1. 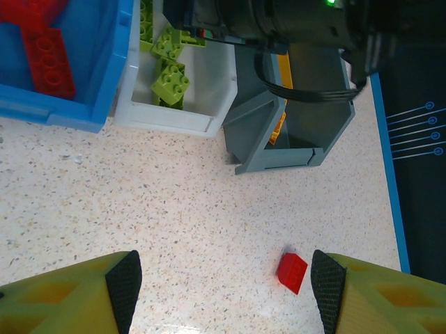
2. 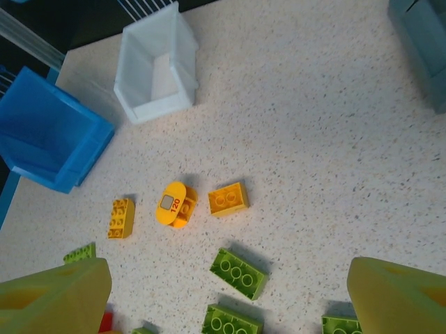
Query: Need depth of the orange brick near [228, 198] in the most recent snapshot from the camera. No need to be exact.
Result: 36 cm or so.
